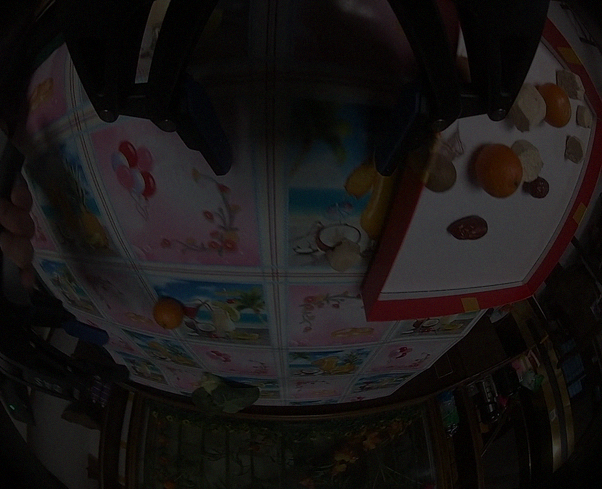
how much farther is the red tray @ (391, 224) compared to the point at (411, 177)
2.8 cm
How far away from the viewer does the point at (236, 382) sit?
41.3 cm
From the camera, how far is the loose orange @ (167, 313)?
19.8 cm
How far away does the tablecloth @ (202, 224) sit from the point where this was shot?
15.8 cm
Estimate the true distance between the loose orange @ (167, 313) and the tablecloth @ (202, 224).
11.7 cm
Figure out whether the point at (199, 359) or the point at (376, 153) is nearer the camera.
the point at (376, 153)
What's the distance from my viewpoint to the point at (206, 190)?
14.1 cm
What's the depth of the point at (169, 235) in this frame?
16.3 cm
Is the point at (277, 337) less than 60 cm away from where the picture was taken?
yes
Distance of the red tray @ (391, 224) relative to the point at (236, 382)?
47.0 cm
